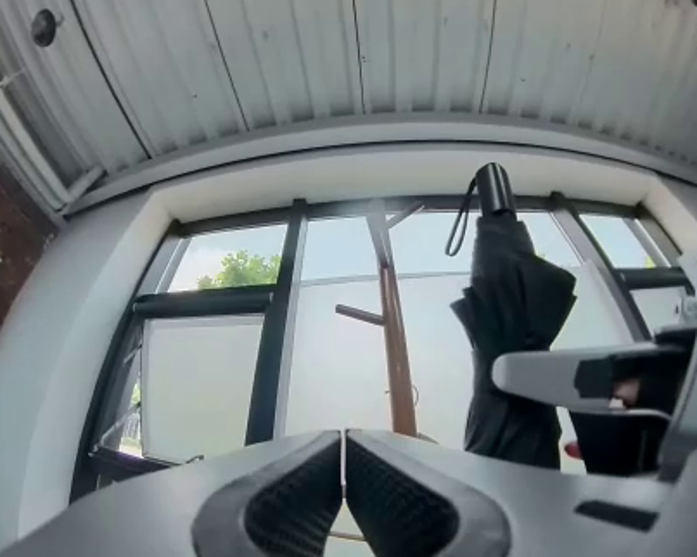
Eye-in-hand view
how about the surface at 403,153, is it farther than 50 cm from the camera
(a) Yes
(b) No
a

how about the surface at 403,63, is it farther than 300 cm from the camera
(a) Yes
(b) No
b

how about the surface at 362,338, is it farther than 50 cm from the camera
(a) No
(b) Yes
b

